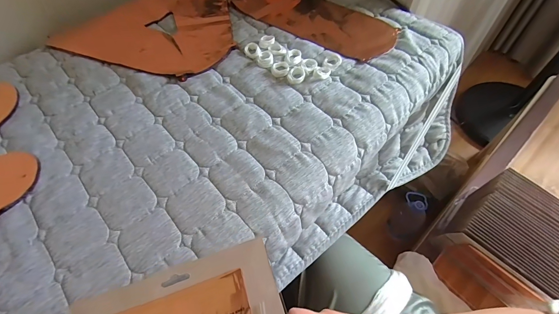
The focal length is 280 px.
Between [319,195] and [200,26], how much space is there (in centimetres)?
41.3

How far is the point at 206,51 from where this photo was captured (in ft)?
1.666

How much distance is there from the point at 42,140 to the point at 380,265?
0.607 metres

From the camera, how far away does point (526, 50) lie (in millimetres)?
1385

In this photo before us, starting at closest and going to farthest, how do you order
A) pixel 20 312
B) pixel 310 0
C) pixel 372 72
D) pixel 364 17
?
pixel 20 312, pixel 372 72, pixel 364 17, pixel 310 0

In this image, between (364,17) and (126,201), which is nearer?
(126,201)

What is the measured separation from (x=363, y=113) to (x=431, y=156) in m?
0.299

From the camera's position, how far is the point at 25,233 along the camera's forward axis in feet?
1.150

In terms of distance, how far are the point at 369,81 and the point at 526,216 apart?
1.256ft

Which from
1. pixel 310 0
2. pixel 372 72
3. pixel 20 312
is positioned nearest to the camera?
pixel 20 312

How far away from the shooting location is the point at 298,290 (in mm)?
531

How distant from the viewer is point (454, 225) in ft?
1.787

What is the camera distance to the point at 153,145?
413 millimetres

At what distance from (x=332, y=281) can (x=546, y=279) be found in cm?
35.3

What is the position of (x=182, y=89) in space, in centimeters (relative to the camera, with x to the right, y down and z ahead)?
(-16.2, -11.4, 47.0)

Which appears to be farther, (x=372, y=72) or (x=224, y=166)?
(x=372, y=72)

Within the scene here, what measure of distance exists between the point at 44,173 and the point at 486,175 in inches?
37.07

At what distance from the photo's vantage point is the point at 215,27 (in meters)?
0.551

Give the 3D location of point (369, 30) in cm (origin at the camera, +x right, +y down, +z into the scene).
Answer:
(16.6, -23.3, 51.1)

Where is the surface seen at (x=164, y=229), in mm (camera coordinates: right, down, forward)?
(-140, 88, 341)

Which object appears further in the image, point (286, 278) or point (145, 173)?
point (286, 278)

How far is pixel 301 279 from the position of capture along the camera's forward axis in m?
0.534

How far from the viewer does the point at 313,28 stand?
578 mm
